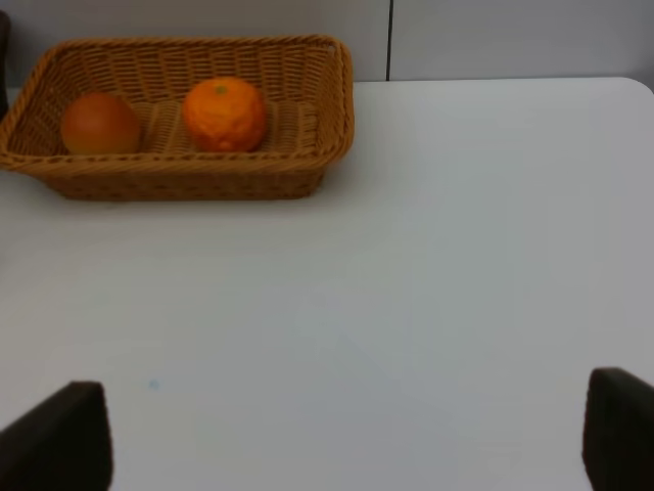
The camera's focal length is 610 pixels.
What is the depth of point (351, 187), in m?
0.566
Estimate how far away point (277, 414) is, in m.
0.410
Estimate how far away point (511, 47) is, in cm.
65.8
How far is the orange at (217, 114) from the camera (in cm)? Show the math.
Physical span ≈ 7.3 cm
Opposite edges: (183, 115), (265, 113)
Apparent span = sqrt((265 - 183)^2 + (115 - 113)^2) = 82 px
Depth = focal length * physical span / apparent span = 610 * 7.3 / 82 = 54.3 cm
